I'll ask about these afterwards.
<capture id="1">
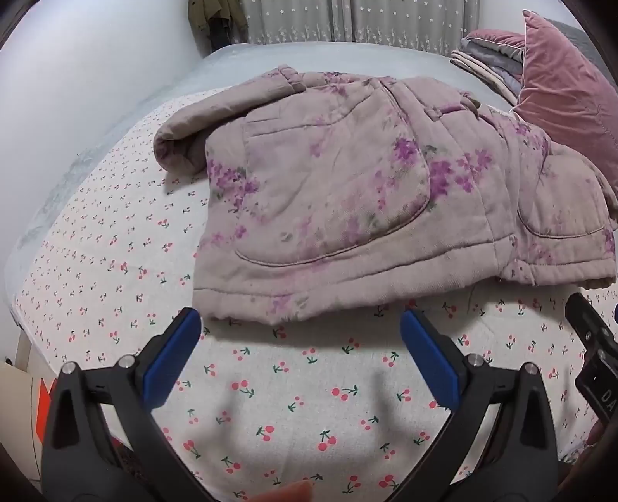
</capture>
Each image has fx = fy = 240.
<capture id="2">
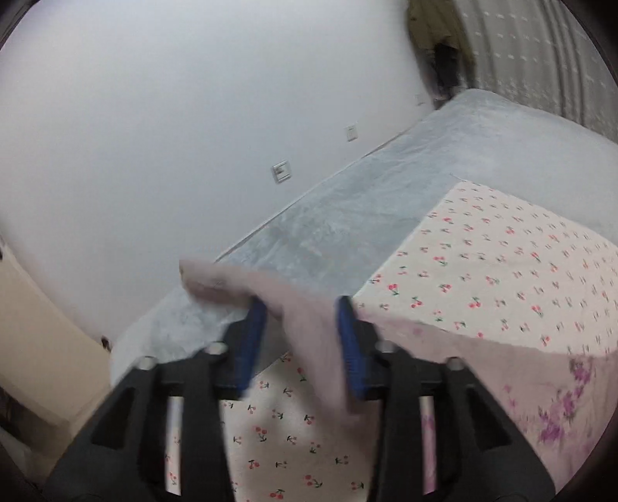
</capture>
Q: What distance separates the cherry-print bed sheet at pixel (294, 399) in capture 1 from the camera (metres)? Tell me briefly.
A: 0.125 meters.
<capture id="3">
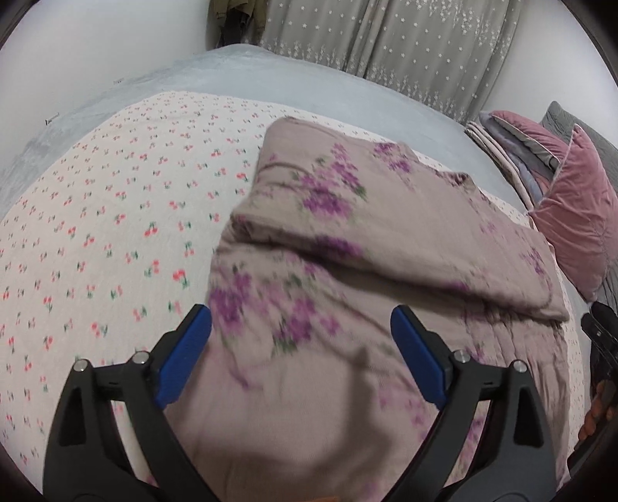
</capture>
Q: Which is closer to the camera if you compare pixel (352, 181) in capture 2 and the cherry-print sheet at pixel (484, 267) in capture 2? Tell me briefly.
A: Should be the cherry-print sheet at pixel (484, 267) in capture 2.
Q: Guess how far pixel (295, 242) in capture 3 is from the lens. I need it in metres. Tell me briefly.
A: Around 0.160 meters.
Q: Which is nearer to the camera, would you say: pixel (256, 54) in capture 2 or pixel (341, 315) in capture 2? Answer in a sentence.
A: I'd say pixel (341, 315) in capture 2.
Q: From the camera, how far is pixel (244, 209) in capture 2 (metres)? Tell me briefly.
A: Roughly 1.008 meters.
